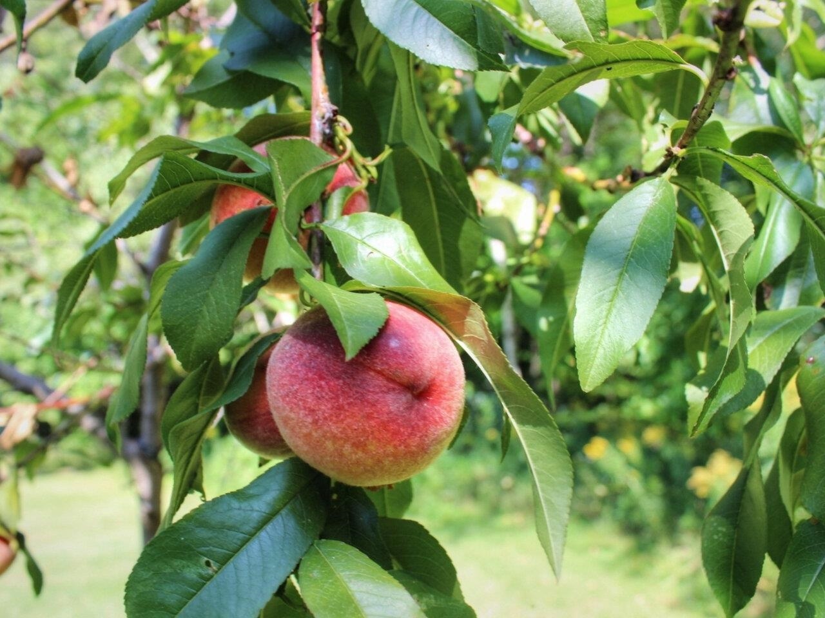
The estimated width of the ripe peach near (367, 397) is 7.0 cm.
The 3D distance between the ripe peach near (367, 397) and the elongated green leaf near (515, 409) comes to 5.3 cm.
